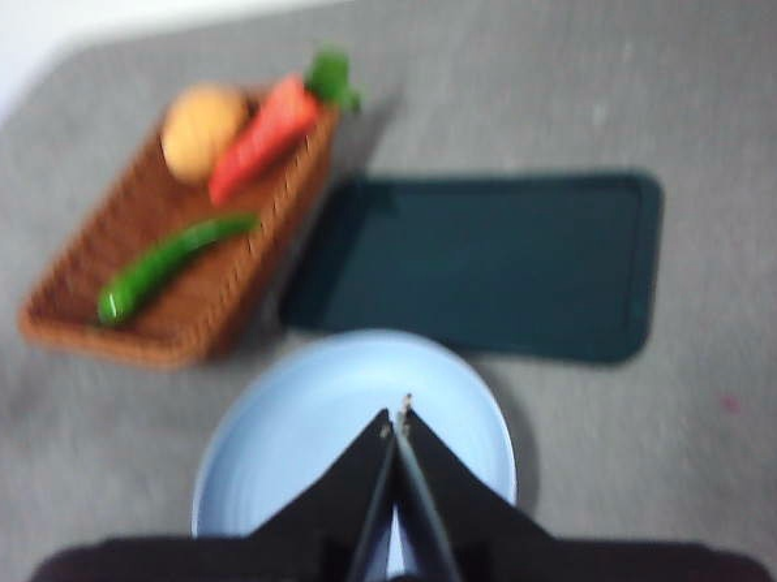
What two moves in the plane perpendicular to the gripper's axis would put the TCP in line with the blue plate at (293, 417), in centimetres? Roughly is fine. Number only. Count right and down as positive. [-7, 14]
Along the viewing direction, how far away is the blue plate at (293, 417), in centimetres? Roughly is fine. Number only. 40
